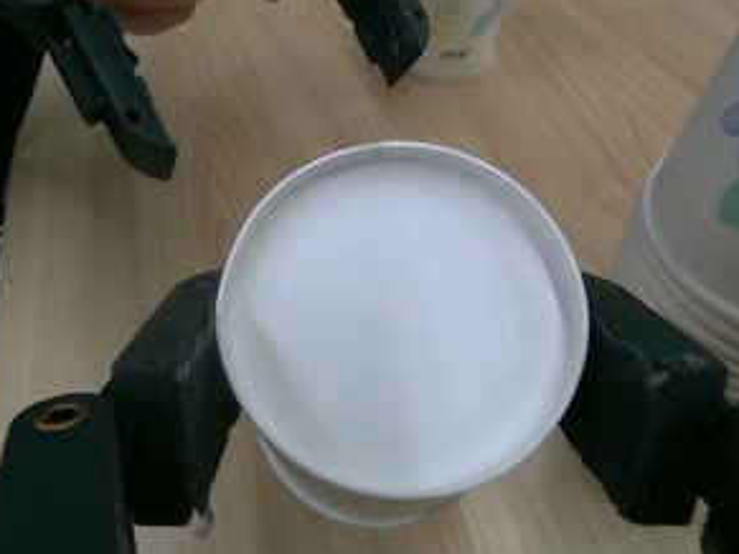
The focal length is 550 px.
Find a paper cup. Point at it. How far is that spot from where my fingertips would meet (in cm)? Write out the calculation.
Where the fingertips would meet: pixel (390, 311), depth ≈ 11.2 cm
Paper cup: pixel (402, 301), depth ≈ 7.8 cm
Ahead = object depth − fingertip depth = 7.8 − 11.2 = -3.4 cm
Right of the fingertips ≈ -0.1 cm
Down from the fingertips ≈ -0.3 cm
Distance = √(ahead² + right² + down²) = √((-3.4)² + (-0.1)² + (-0.3)²) = 3.4 cm
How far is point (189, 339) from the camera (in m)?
0.074
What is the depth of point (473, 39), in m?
0.310
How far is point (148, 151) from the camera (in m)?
0.131
